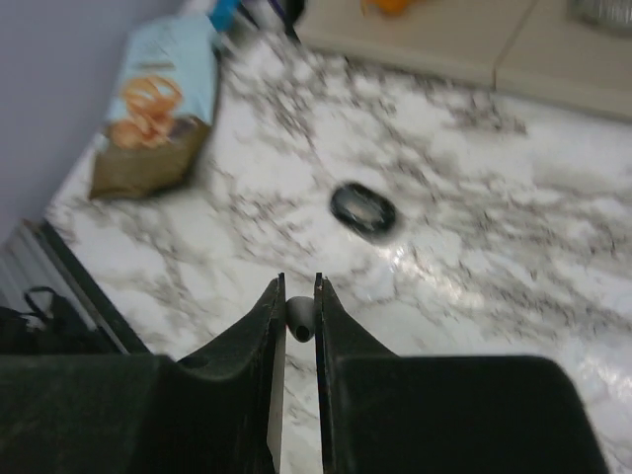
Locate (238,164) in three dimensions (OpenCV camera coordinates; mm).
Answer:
(-93, -87, 451)

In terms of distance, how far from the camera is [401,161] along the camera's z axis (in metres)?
0.363

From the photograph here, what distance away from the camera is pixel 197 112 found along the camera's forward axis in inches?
19.07

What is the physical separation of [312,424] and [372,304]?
0.113 metres

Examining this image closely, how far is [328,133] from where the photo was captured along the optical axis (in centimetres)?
40.9

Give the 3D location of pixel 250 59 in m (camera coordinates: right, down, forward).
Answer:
(-0.088, -0.231, 0.497)

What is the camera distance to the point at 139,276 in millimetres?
467

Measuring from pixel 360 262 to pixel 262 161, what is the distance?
172 millimetres

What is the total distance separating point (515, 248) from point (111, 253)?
1.545ft

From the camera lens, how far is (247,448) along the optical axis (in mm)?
66

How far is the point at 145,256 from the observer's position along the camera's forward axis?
473mm

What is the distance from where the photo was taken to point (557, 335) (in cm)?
27.1

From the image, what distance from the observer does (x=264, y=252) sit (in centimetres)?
39.9

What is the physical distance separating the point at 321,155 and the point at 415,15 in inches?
6.37

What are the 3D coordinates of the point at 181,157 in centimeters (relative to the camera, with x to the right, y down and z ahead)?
(-16.0, -9.5, 44.9)

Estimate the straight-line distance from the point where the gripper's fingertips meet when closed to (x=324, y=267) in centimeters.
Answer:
21.6

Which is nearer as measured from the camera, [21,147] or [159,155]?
[159,155]

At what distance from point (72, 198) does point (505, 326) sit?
1.970 ft

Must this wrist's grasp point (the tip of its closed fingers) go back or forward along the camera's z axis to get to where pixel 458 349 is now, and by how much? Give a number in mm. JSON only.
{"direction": "forward", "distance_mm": 146}

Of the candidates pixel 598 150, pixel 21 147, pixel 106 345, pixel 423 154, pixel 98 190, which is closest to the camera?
pixel 598 150

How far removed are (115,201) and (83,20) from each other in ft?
0.866

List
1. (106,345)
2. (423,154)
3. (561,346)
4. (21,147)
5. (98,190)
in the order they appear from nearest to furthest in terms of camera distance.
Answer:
(561,346) → (423,154) → (106,345) → (98,190) → (21,147)

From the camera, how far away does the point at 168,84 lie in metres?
0.505

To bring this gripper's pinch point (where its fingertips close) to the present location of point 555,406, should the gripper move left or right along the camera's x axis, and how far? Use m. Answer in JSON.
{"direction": "right", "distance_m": 0.026}

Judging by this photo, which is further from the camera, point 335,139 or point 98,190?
point 98,190

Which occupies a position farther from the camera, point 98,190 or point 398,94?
point 98,190

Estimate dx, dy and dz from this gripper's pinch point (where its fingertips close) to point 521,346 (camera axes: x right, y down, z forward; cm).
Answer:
(15.3, 5.8, 12.9)
